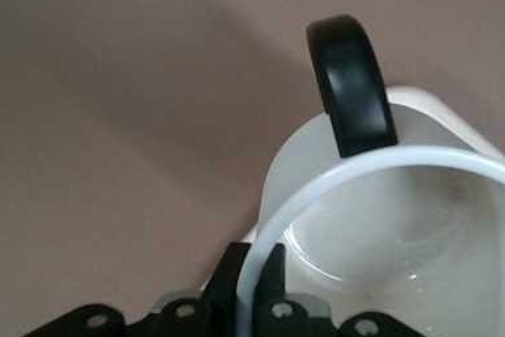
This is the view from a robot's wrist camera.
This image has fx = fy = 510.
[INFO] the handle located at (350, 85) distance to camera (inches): 5
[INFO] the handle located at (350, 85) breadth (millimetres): 16
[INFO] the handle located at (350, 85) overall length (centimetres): 4
